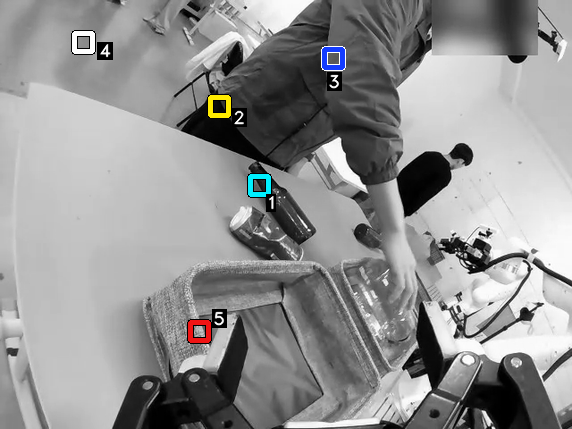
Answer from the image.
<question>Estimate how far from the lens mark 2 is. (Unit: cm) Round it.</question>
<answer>approx. 74 cm</answer>
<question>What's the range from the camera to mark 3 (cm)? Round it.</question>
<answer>approx. 54 cm</answer>
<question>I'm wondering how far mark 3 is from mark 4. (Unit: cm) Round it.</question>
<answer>approx. 245 cm</answer>
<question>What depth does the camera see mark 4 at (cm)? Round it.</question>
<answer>approx. 185 cm</answer>
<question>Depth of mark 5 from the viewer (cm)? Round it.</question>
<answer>approx. 25 cm</answer>
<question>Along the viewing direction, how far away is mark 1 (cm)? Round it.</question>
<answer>approx. 66 cm</answer>
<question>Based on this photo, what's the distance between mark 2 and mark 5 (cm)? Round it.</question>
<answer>approx. 64 cm</answer>
